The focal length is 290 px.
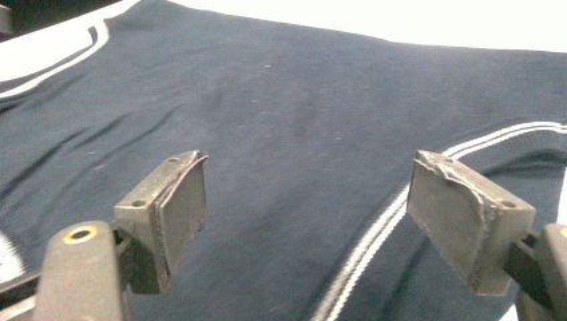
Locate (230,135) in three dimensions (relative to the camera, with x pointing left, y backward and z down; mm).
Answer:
(37, -207, -17)

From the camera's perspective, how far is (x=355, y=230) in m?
0.143

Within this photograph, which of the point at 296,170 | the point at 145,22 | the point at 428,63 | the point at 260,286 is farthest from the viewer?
the point at 145,22

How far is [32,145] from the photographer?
0.719ft

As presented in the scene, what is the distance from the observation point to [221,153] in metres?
0.194

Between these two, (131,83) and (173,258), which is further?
(131,83)

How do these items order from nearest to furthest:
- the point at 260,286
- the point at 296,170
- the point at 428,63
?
the point at 260,286 < the point at 296,170 < the point at 428,63

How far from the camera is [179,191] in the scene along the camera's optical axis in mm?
82

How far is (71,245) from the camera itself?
60 millimetres

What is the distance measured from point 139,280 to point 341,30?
1.095 feet

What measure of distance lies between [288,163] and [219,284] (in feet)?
0.262

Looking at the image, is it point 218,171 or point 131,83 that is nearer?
point 218,171

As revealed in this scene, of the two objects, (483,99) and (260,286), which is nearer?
(260,286)

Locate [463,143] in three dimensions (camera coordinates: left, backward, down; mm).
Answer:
(-111, -178, -10)

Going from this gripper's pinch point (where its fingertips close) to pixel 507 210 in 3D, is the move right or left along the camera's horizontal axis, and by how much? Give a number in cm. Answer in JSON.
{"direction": "right", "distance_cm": 4.2}

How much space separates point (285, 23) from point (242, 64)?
4.01 inches

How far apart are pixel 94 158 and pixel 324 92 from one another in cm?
17.7

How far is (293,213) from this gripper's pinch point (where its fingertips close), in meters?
0.047

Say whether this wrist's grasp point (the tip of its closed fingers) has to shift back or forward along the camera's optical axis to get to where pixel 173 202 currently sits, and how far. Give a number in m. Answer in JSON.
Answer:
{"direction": "back", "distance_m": 0.035}

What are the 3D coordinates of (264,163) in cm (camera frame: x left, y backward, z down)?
(1.2, -18.3, 0.2)

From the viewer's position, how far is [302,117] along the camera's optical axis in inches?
8.46

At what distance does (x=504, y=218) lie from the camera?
0.214 ft

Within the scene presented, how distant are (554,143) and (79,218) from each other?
11.05 inches

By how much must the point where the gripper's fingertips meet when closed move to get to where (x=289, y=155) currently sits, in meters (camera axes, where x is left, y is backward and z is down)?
(0.005, -0.074, -0.009)

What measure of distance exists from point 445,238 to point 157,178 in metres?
0.083

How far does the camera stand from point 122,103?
0.252 metres

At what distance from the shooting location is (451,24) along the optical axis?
31.6cm
